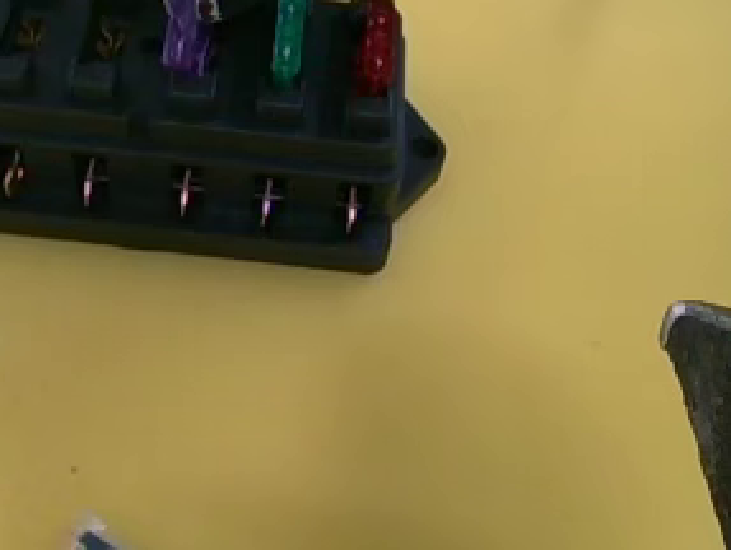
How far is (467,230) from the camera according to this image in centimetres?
19.6

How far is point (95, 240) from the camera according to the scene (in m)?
0.18

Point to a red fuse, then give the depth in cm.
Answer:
[378,49], 17.0 cm

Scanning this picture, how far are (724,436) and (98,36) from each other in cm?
12.5

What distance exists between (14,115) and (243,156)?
0.130 ft

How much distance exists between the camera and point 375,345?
0.18 metres

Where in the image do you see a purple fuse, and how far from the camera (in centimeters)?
(187,34), 16.4 centimeters

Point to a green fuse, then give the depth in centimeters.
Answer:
[291,34], 16.6 centimeters

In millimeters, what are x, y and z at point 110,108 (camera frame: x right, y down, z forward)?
(-43, -29, 164)

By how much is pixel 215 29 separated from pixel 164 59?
0.01m

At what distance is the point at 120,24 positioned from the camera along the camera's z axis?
17.4 centimetres

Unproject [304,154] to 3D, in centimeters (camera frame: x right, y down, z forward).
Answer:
(-1.1, -2.1, 16.7)

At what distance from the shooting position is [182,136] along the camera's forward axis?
0.17 m

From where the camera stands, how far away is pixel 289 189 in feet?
0.57

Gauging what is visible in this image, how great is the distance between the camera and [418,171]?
0.19 m

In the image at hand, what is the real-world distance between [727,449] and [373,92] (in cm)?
9.2

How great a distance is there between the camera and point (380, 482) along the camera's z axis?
166mm
